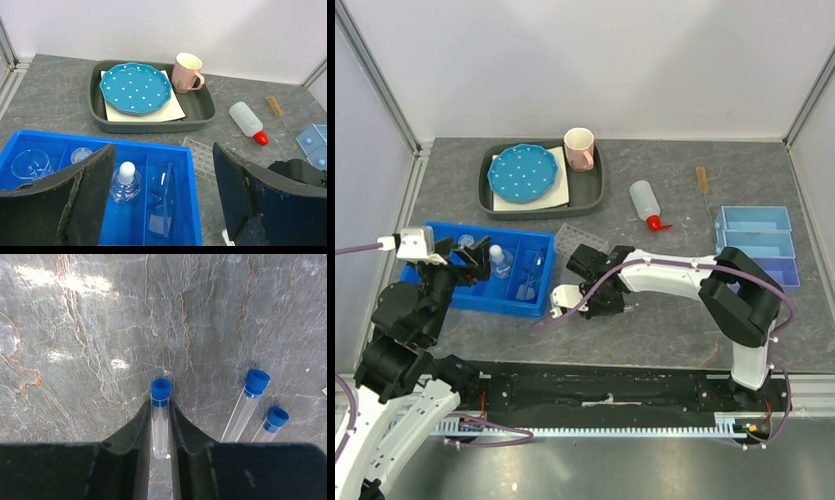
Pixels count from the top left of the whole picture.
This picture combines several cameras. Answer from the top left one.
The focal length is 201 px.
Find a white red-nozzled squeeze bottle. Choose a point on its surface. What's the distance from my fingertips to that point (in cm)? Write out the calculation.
Where the fingertips would meet: pixel (163, 148), depth ~ 14.9 cm
White red-nozzled squeeze bottle: pixel (247, 120), depth ~ 59.6 cm
Forward = object depth - fingertip depth = 59.6 - 14.9 = 44.7 cm
Right of the fingertips ~ 24.2 cm
Down from the fingertips ~ -2.8 cm
Total distance = sqrt(forward**2 + right**2 + down**2) = sqrt(44.7**2 + 24.2**2 + (-2.8)**2) = 50.9 cm
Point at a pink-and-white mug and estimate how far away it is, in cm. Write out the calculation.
Pixel: (186, 73)
Edge pixels: (187, 53), (187, 91)
Size in the image = 91 - 53 = 38 px
Physical size ~ 11.7 cm
Depth = focal length * physical size / size in the image = 201 * 11.7 / 38 = 61.9 cm
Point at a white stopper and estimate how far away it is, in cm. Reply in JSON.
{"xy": [124, 180], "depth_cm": 35.7}
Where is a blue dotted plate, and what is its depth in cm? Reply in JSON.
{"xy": [135, 88], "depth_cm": 56.8}
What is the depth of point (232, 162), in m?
0.106
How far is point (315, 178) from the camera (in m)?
0.255
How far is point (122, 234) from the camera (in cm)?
37.4
